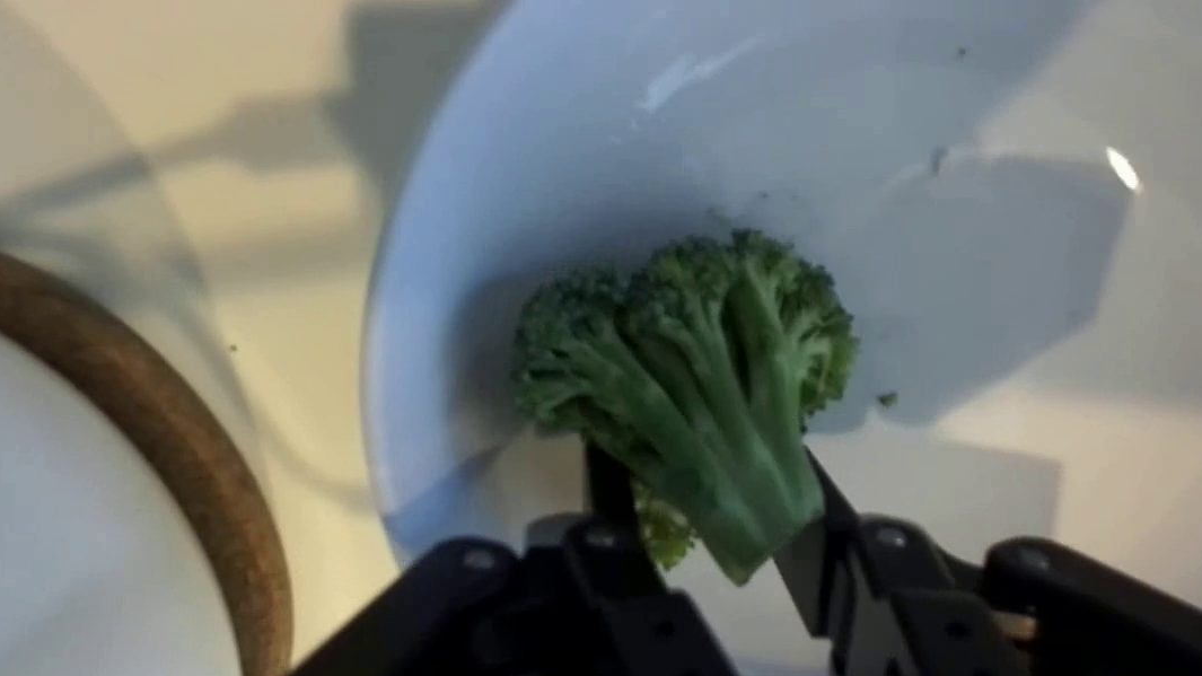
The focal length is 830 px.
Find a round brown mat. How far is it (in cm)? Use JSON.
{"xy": [178, 451], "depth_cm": 18.0}
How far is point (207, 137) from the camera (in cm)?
17.2
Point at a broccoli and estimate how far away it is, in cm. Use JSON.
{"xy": [681, 361], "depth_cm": 14.6}
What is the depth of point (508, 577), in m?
0.117
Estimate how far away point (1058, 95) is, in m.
0.150
